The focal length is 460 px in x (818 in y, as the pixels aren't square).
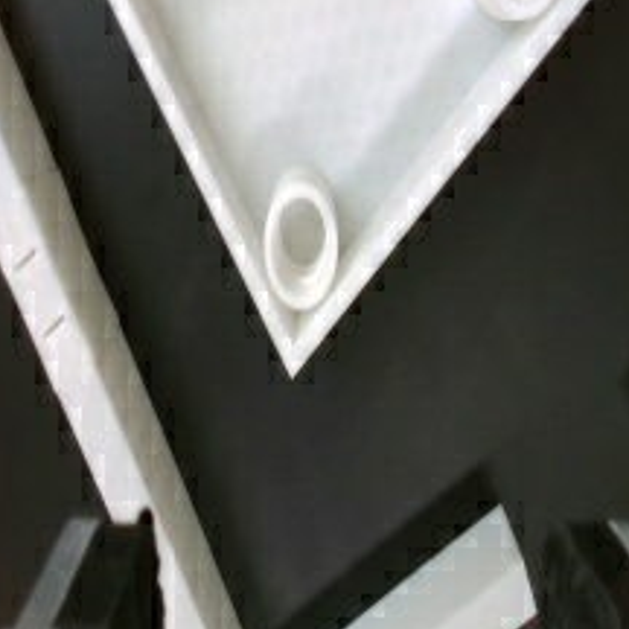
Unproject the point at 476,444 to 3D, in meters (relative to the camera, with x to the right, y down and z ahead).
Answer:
(0.088, 0.040, 0.249)

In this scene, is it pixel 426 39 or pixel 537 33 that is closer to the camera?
pixel 537 33

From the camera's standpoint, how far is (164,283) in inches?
9.27

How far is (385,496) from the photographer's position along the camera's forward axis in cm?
25.5

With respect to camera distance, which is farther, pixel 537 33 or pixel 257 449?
pixel 257 449

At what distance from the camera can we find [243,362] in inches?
9.54

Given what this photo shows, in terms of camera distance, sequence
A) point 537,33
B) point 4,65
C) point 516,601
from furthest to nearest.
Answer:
point 516,601 → point 4,65 → point 537,33

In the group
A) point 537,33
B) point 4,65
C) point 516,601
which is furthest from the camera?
point 516,601

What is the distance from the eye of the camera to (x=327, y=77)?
0.21 meters

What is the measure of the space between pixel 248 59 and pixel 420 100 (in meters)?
0.08

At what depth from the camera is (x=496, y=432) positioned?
0.814 feet

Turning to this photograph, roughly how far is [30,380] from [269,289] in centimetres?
13.7

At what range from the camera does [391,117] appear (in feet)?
0.71

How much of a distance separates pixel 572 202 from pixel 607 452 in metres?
0.08

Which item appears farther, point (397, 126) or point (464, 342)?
point (464, 342)

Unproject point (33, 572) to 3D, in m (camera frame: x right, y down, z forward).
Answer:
(-0.161, 0.083, 0.266)

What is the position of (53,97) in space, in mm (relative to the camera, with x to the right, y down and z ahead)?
(-124, -58, 220)

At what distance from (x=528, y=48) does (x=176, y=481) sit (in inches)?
8.07

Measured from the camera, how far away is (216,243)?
0.23 metres

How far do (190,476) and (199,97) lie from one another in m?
0.11

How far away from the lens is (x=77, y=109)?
0.725 ft

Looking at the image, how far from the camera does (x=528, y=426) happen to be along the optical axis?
247 mm

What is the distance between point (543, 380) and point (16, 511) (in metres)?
0.29
